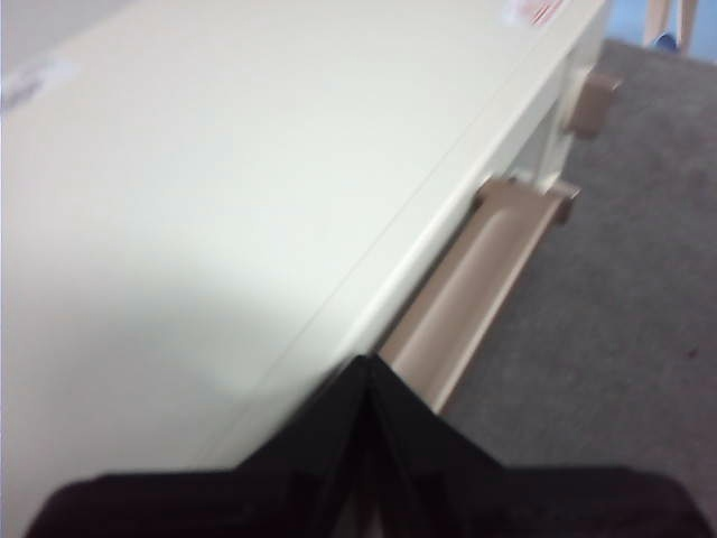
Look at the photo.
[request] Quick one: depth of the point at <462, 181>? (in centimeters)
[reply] 17.0 centimeters
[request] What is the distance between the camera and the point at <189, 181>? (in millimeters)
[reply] 178 millimeters
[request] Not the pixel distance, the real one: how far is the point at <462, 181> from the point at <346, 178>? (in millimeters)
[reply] 39 millimeters
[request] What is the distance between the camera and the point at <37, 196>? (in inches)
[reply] 7.0 inches
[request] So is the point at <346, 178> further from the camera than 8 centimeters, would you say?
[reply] yes
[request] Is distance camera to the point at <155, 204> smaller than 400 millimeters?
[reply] yes
